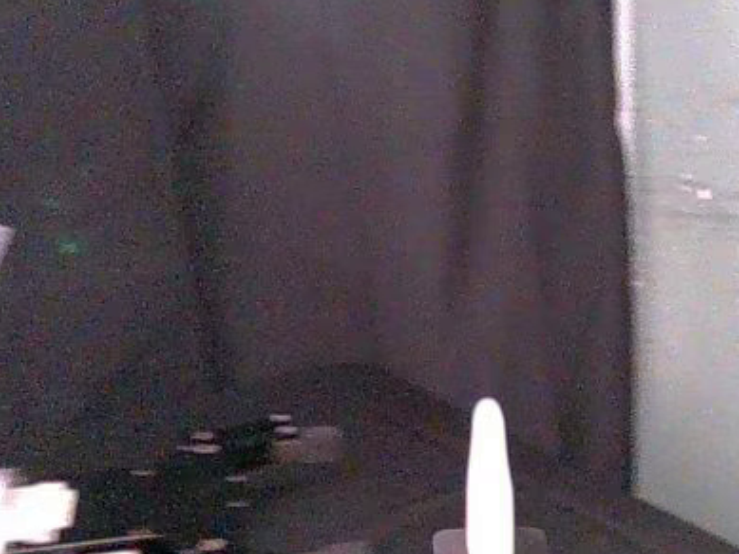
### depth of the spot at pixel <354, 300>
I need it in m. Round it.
About 0.85 m from the camera.

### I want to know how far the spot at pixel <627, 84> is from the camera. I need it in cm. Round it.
81 cm or so.

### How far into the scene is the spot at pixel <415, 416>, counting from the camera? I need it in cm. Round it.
Its depth is about 72 cm.

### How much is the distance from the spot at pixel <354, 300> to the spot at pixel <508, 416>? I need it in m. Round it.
About 0.24 m apart.

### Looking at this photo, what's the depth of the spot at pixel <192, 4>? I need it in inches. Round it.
Depth: 28 in.

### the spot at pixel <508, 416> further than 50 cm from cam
Yep.

